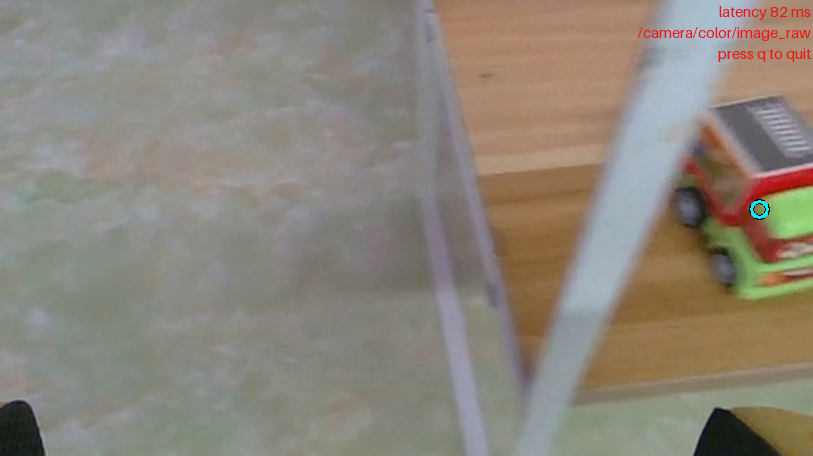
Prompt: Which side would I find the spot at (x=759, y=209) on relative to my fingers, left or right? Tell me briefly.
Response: Easy: right.

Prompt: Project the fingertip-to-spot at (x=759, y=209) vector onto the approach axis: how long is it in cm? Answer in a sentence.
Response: It's 9.6 cm.

